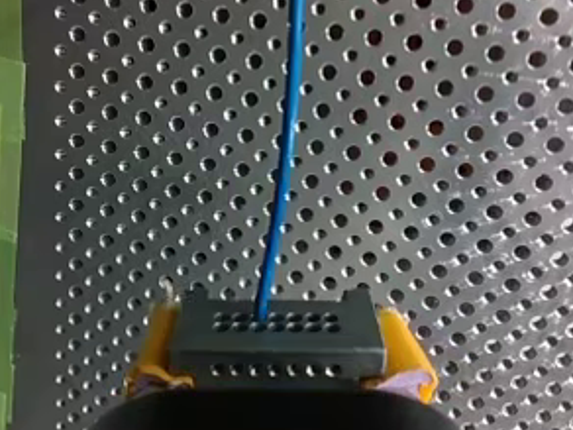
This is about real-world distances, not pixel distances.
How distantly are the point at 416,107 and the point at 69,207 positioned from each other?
0.214 metres

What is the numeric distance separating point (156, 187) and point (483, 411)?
241 mm

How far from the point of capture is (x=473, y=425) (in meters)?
0.368

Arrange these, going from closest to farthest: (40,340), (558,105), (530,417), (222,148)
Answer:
(558,105) → (222,148) → (530,417) → (40,340)

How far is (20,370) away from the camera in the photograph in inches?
15.98

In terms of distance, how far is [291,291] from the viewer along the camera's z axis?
358 mm

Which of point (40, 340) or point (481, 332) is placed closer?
point (481, 332)

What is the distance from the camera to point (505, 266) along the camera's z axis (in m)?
0.333

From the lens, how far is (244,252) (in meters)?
0.355

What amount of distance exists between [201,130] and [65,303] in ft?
0.498

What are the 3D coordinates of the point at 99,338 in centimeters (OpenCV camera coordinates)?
(-12.5, 8.2, 38.8)

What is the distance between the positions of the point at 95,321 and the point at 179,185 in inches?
4.49

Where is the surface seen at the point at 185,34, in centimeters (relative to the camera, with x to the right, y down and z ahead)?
(-5.4, -9.6, 32.0)

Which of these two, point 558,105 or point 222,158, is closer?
point 558,105

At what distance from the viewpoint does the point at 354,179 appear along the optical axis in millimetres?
331

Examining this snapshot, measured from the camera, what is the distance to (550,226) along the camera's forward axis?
1.058 feet

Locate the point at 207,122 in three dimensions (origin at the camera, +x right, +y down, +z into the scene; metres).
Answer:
(-0.045, -0.052, 0.333)

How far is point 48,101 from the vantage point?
13.50 inches

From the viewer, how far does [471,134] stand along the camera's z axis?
0.318 m

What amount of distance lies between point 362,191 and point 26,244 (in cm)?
21.5

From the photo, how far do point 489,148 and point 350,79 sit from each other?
0.081 metres

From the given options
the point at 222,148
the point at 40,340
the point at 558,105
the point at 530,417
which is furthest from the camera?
the point at 40,340

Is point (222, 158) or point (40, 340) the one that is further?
point (40, 340)
